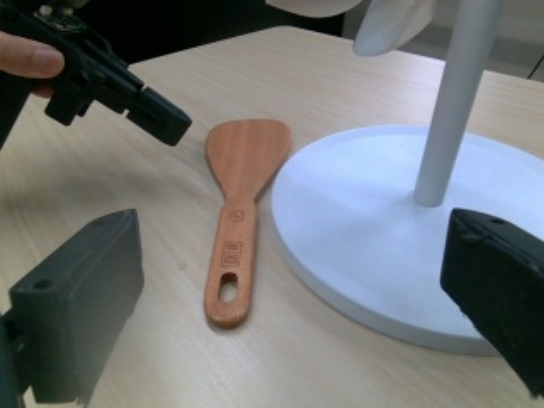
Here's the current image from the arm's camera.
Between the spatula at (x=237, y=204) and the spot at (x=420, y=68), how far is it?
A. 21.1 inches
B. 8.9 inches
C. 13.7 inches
C
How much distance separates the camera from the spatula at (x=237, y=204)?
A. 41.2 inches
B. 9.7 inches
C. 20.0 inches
B
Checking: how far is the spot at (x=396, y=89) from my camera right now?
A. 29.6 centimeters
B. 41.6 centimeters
B
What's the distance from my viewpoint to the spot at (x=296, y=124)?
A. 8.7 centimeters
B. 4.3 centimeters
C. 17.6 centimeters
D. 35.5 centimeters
D
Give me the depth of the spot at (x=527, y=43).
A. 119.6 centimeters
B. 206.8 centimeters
A
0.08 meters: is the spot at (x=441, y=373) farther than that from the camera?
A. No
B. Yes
B
